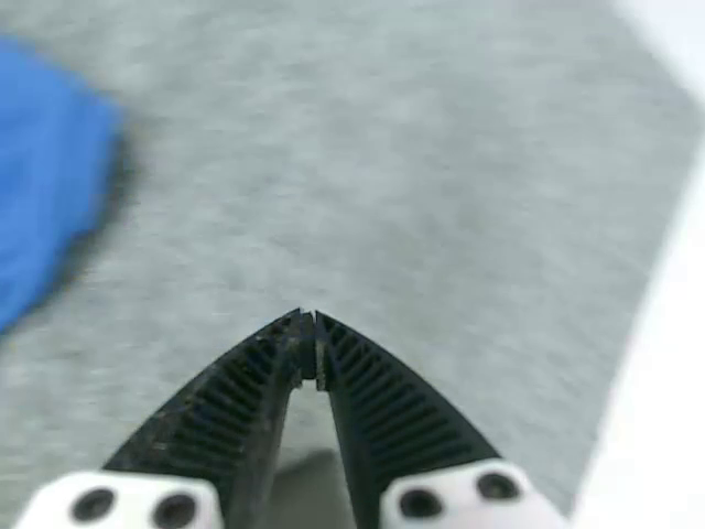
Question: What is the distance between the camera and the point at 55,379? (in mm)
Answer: 220

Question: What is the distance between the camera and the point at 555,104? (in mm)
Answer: 339

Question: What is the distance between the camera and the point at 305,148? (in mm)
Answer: 261

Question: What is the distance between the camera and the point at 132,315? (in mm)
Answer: 232

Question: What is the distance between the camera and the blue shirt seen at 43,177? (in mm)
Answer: 211

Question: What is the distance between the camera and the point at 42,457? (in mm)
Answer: 220

